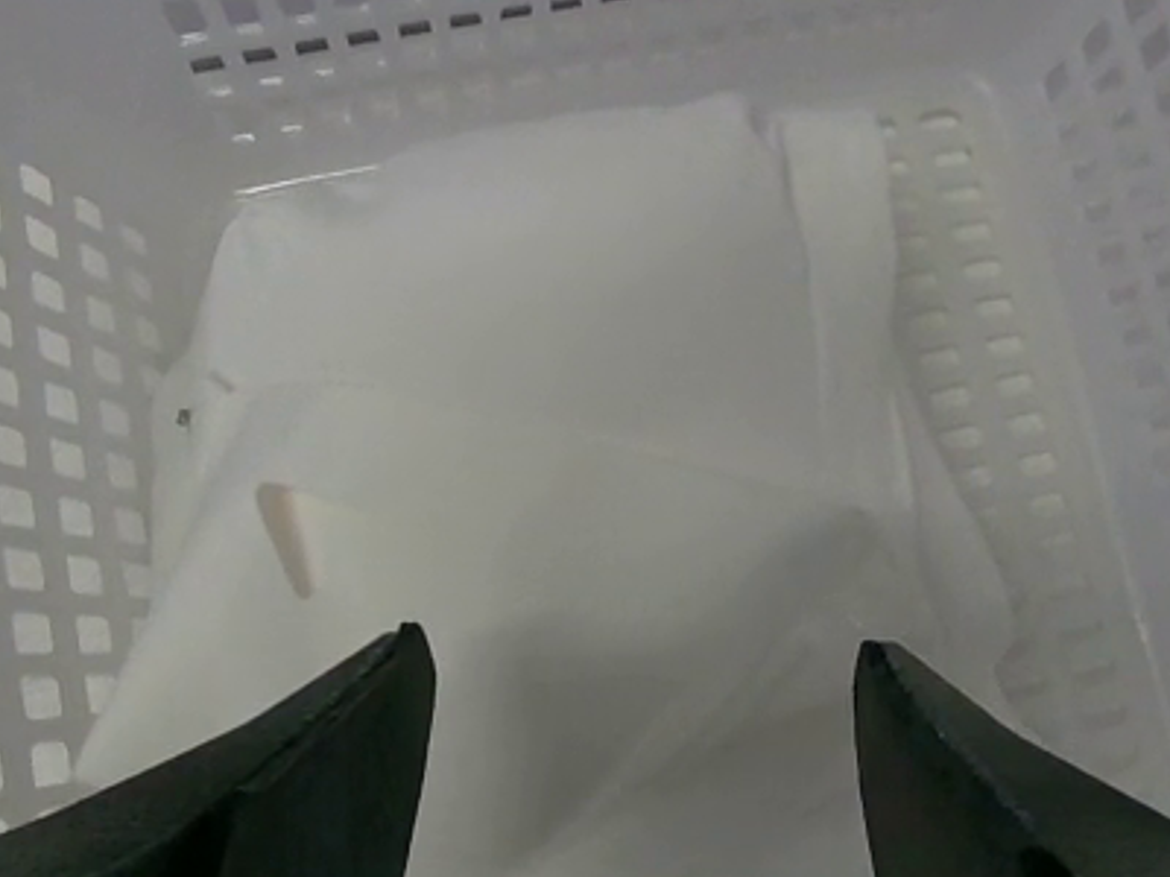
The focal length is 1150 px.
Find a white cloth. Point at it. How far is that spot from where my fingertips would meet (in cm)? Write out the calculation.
Where the fingertips would meet: at (640, 661), depth ≈ 14.9 cm
White cloth: at (545, 393), depth ≈ 18.8 cm
Ahead = object depth - fingertip depth = 18.8 - 14.9 = 3.9 cm
Right of the fingertips ≈ -1.7 cm
Down from the fingertips ≈ -3.9 cm
Total distance = √(ahead² + right² + down²) = √(3.9² + (-1.7)² + (-3.9)²) = 5.8 cm
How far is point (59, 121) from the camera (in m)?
0.20
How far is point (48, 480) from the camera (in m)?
0.18
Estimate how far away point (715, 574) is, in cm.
18.4
